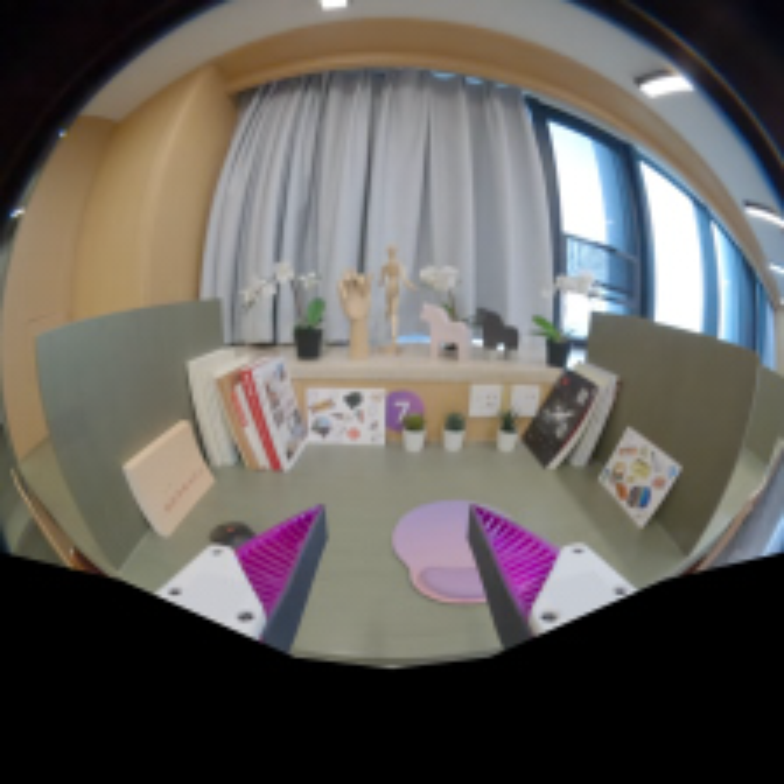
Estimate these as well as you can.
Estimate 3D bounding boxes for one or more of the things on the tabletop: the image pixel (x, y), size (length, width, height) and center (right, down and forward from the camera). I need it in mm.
purple mouse pad: [432, 544]; [231, 140, 20]; [71, 250, 457] mm

